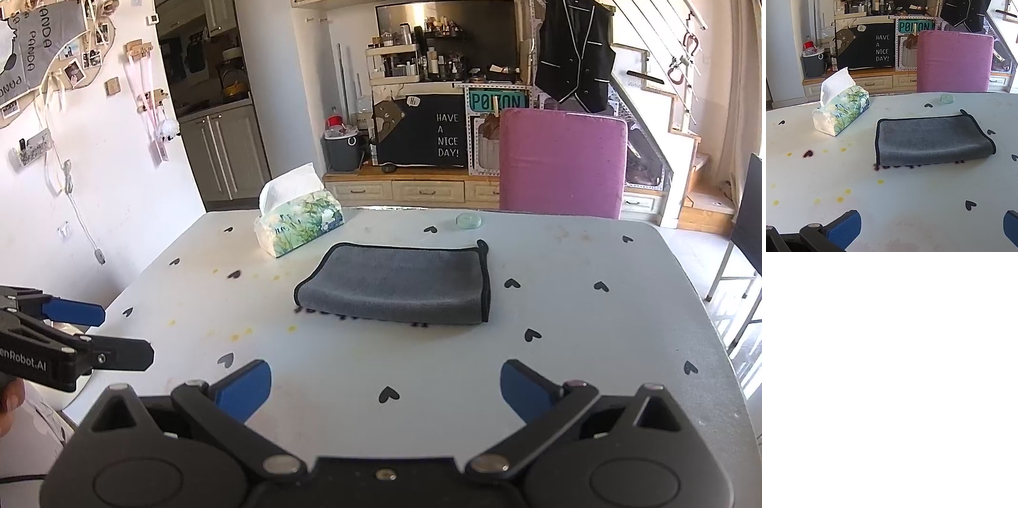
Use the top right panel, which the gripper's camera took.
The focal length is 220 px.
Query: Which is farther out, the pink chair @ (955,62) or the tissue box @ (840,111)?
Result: The pink chair.
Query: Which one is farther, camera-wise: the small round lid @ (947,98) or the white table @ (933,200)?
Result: The small round lid.
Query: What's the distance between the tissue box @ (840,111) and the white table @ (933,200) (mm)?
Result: 340 mm.
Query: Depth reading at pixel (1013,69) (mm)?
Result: 2228 mm.
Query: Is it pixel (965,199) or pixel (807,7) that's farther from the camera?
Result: Pixel (807,7).
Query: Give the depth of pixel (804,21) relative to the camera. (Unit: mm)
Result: 2068 mm.
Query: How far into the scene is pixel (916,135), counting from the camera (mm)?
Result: 561 mm.
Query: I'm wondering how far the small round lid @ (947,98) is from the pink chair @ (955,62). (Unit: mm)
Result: 1350 mm.
